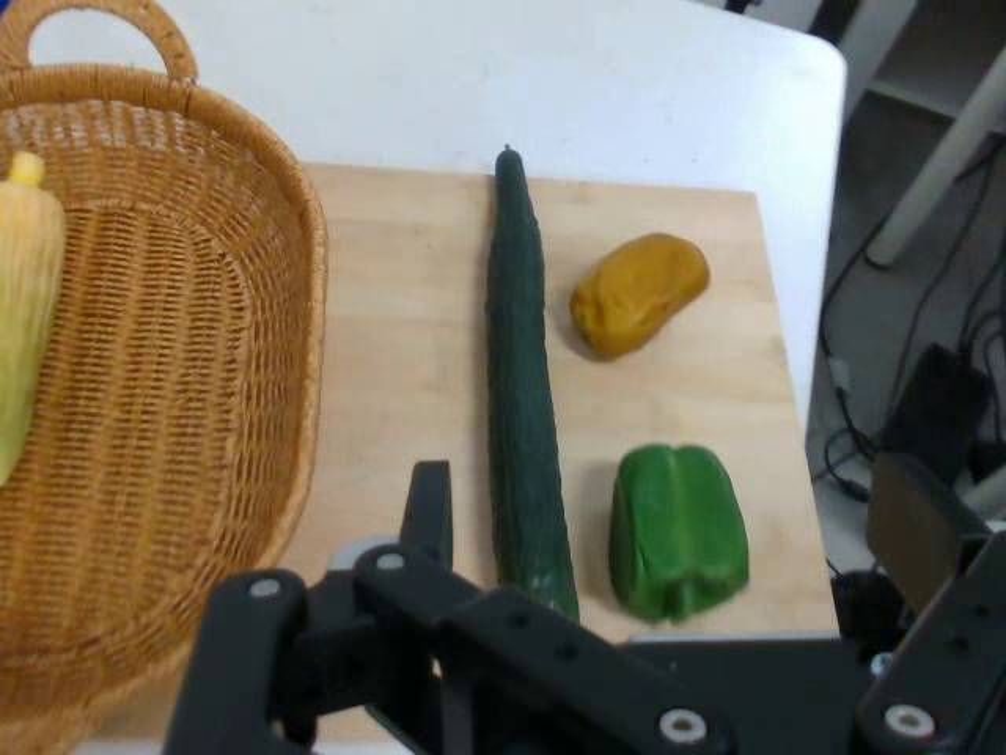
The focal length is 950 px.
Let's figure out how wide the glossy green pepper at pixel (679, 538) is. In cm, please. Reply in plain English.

The true width of the glossy green pepper at pixel (679, 538) is 6.8 cm.

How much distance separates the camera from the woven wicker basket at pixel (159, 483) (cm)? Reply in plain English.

The distance between the lens and the woven wicker basket at pixel (159, 483) is 50.0 cm.

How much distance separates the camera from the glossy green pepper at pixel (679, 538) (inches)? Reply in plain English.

The glossy green pepper at pixel (679, 538) lies at roughly 18.5 in from the camera.

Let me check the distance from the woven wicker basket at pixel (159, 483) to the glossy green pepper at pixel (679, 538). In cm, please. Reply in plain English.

The vector from the woven wicker basket at pixel (159, 483) to the glossy green pepper at pixel (679, 538) has a length of 27.0 cm.

